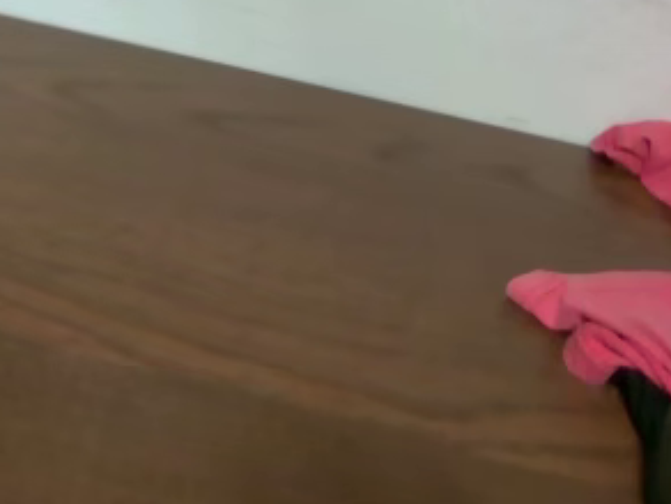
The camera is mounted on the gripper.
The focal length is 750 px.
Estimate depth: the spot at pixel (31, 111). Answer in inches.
19.3 in.
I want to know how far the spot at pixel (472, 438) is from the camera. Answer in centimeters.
33.8 cm.
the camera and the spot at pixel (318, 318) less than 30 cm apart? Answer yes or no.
No.
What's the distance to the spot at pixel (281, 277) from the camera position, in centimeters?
40.1 cm.
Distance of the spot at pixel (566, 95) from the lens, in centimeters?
59.9 cm.
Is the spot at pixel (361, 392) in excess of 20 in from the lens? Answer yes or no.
No.
